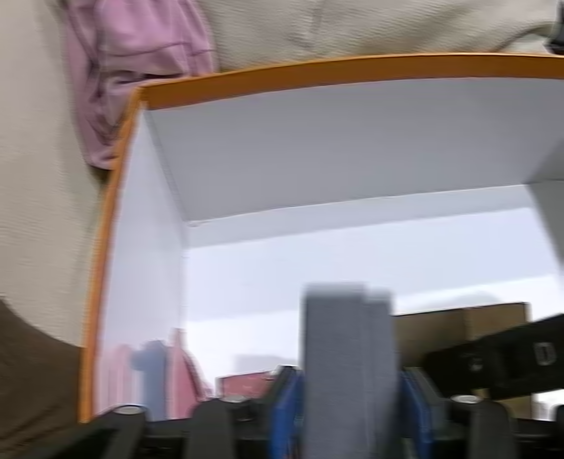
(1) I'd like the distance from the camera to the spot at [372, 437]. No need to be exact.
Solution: 113 mm
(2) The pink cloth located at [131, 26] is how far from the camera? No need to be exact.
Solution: 339 mm
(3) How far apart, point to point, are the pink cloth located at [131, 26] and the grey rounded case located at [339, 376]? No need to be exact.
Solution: 321 mm
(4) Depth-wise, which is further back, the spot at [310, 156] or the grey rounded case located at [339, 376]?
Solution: the spot at [310, 156]
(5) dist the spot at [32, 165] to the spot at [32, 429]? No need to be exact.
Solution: 200 mm
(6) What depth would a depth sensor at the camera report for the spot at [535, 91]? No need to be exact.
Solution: 256 mm
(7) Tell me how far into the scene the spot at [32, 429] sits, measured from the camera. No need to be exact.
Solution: 202 mm
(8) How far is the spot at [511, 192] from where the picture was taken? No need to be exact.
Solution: 320 mm
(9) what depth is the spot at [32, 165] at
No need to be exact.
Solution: 327 mm
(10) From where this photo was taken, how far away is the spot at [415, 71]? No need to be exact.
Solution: 247 mm
